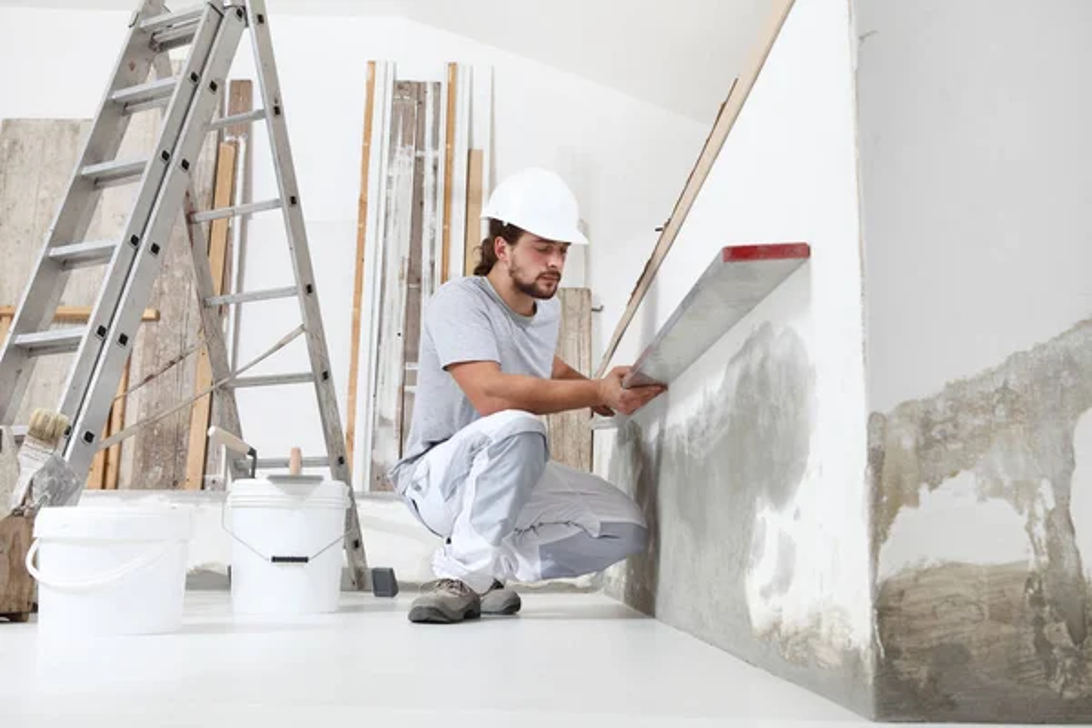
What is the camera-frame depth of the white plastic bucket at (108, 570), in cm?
180.1
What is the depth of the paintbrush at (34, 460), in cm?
205.5
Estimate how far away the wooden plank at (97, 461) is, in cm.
482.8
